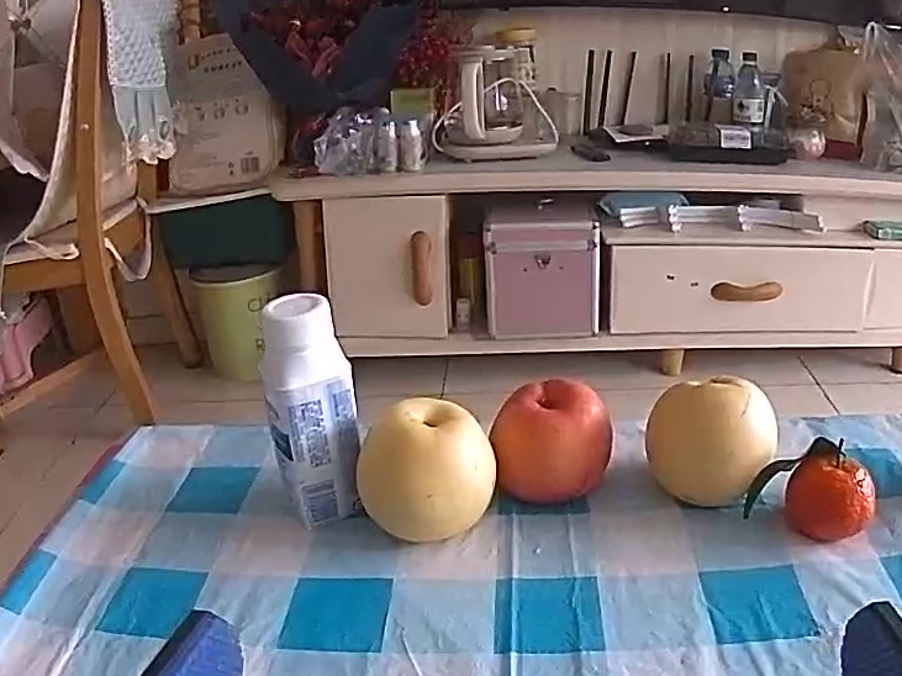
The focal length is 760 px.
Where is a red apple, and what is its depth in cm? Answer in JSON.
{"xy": [552, 432], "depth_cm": 44.0}
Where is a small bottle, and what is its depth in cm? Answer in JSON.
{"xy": [305, 371], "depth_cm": 39.9}
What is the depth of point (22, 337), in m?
1.54
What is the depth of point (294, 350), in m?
0.40
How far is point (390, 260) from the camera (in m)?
1.43
